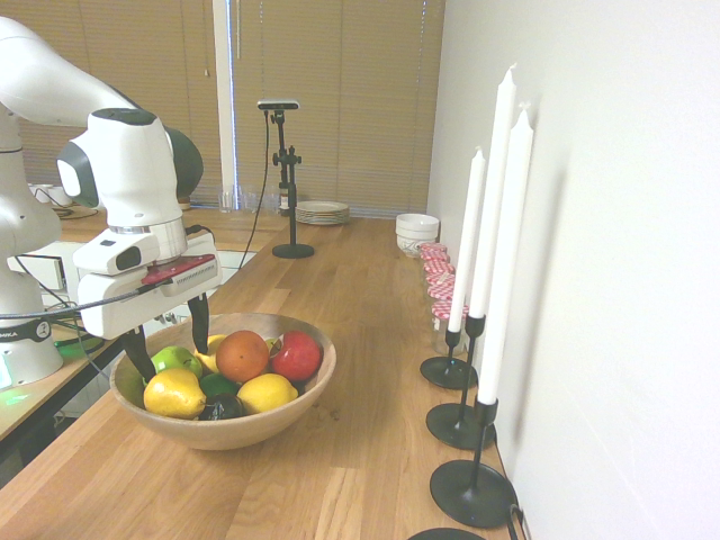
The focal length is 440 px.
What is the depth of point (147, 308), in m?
0.564
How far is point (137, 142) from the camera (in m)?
0.500
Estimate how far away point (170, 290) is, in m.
0.591
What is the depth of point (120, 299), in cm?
53.0
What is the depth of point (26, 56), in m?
0.633
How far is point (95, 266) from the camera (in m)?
0.496
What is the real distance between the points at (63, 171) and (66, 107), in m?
0.176
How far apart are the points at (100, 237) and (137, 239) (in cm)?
5.5
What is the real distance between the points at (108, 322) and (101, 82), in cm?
40.5
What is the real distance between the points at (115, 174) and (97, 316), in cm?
16.3
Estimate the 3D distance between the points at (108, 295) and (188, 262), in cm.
12.3
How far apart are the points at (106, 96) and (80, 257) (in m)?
0.309
